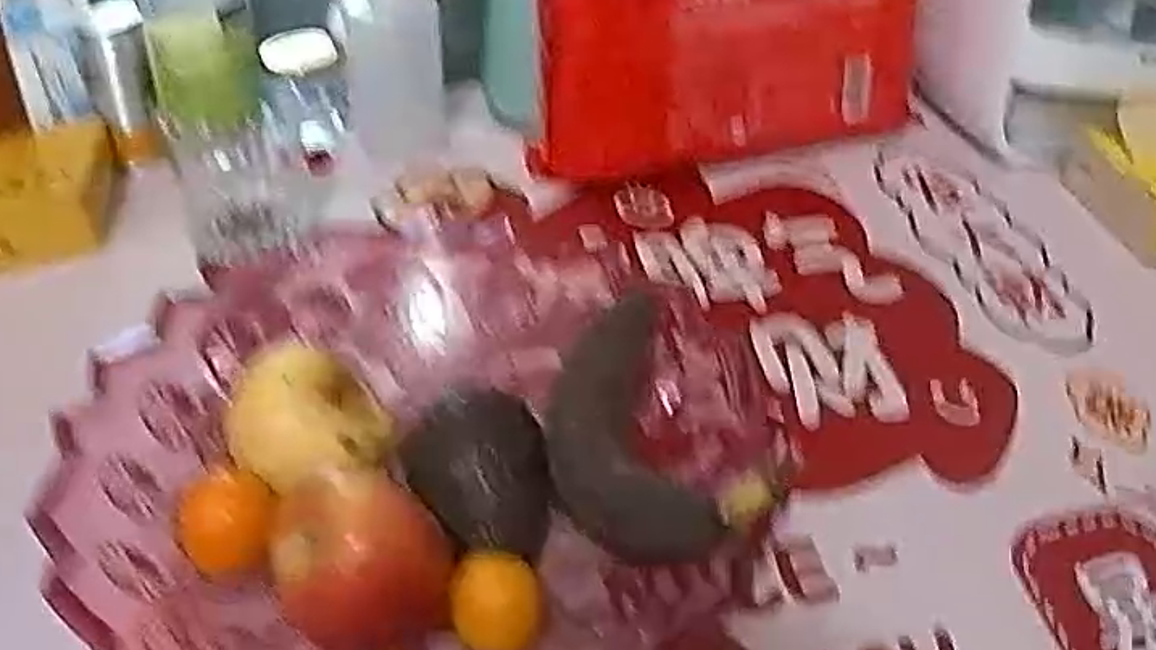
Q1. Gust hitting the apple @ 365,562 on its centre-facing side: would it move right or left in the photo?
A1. left

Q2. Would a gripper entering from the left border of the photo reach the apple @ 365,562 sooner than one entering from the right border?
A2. yes

